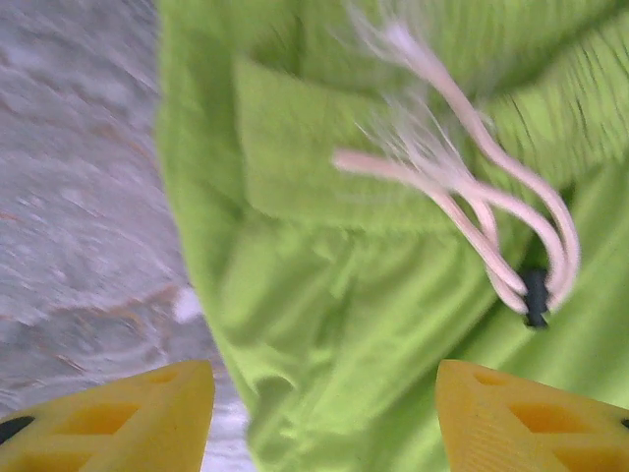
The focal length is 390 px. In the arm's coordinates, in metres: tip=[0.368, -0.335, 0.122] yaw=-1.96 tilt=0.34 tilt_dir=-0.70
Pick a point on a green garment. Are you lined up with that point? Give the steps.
Green garment: pixel (337, 282)
Where the gripper would land: (309, 309)
Error right in the picture ~ 0.011 m
Error up in the picture ~ 0.009 m
Picture right, in the arm's axes = (cos(yaw), sin(yaw)) = (cos(-1.96), sin(-1.96)) = (-0.379, -0.925)
Picture up, in the arm's axes = (-sin(yaw), cos(yaw)) = (0.925, -0.379)
Move = error right * picture right + error up * picture up = 0.011 * (-0.379, -0.925) + 0.009 * (0.925, -0.379) = (0.004, -0.014) m
Goal = tip + move = (0.368, -0.335) + (0.004, -0.014) = (0.372, -0.349) m
Length of the move = sqrt(0.004**2 + (-0.014)**2) = 0.015 m
Lined up (within 0.02 m)? 0.015 < 0.02, so yes
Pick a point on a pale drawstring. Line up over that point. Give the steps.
Pale drawstring: pixel (428, 164)
Where the gripper would land: (309, 309)
Error right in the picture ~ 0.040 m
Error up in the picture ~ 0.053 m
Picture right, in the arm's axes = (cos(yaw), sin(yaw)) = (cos(-1.96), sin(-1.96)) = (-0.379, -0.925)
Picture up, in the arm's axes = (-sin(yaw), cos(yaw)) = (0.925, -0.379)
Move = error right * picture right + error up * picture up = 0.040 * (-0.379, -0.925) + 0.053 * (0.925, -0.379) = (0.034, -0.057) m
Goal = tip + move = (0.368, -0.335) + (0.034, -0.057) = (0.402, -0.392) m
Length of the move = sqrt(0.034**2 + (-0.057)**2) = 0.066 m
Lined up already (within 0.02 m)? 0.066 >= 0.02, so no
